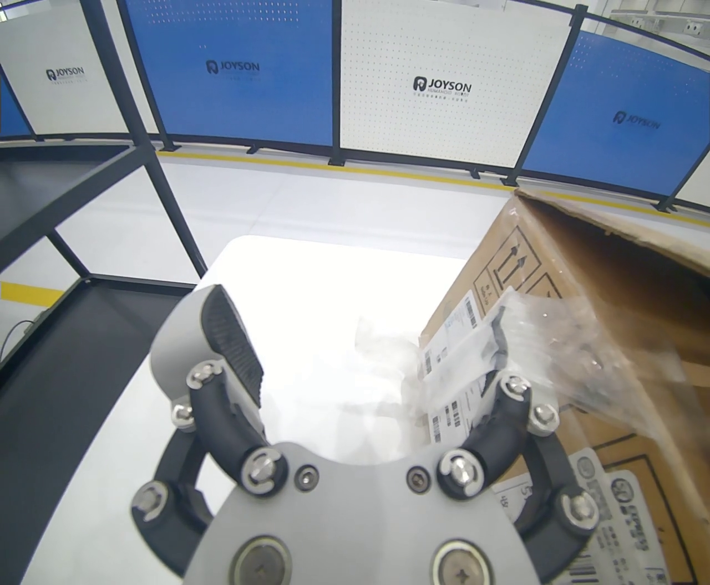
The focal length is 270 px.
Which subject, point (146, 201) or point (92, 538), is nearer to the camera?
point (92, 538)

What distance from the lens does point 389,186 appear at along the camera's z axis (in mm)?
2020

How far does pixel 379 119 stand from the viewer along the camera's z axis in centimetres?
199.0

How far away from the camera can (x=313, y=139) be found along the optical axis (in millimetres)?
2101

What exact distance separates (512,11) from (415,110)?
0.80m

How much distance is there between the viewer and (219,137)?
207.6cm

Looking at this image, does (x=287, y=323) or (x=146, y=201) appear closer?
(x=287, y=323)

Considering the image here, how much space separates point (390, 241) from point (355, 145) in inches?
43.16

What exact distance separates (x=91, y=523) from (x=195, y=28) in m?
2.50

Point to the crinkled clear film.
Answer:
(554,338)

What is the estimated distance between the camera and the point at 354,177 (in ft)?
6.81

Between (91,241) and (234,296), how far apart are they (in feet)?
5.45

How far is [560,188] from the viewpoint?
216.0 cm

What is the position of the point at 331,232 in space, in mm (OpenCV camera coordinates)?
(-180, -358, 1580)

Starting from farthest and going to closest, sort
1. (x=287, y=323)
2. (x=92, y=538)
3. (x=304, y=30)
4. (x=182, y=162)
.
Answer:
1. (x=182, y=162)
2. (x=304, y=30)
3. (x=287, y=323)
4. (x=92, y=538)

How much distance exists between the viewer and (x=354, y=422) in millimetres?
255

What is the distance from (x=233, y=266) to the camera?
0.39 m

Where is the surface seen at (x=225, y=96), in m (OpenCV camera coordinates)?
(-1.011, -1.444, 1.866)
